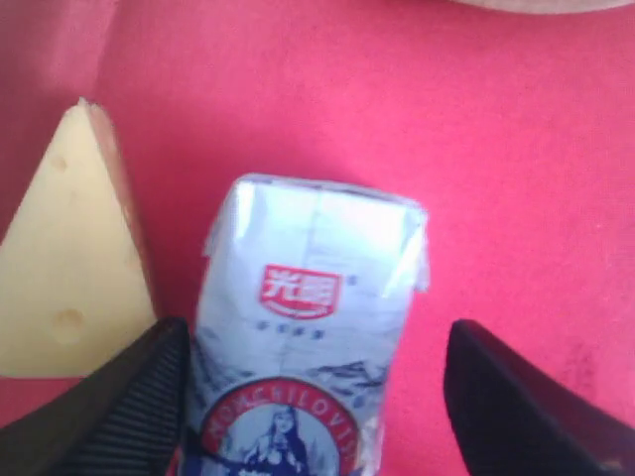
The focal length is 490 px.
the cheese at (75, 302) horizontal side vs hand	Left.
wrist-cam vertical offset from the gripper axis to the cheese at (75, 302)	Up by 0.4 inches.
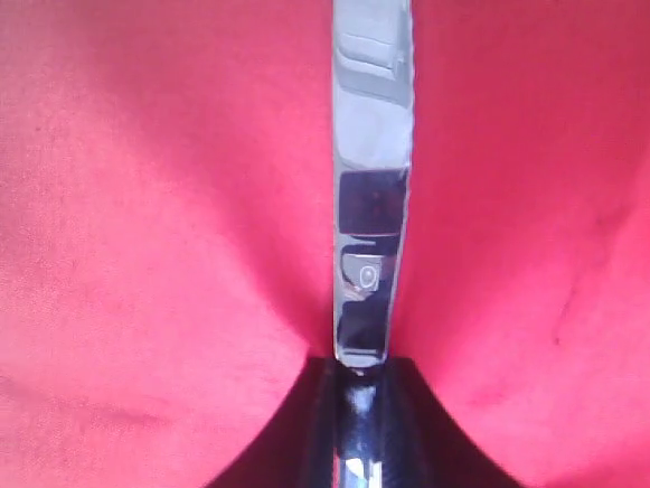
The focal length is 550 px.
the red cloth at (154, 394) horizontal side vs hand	Left.
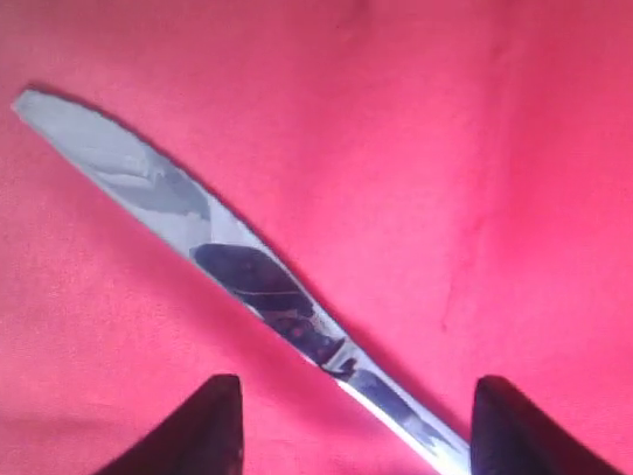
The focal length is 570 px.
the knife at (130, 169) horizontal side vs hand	Left.
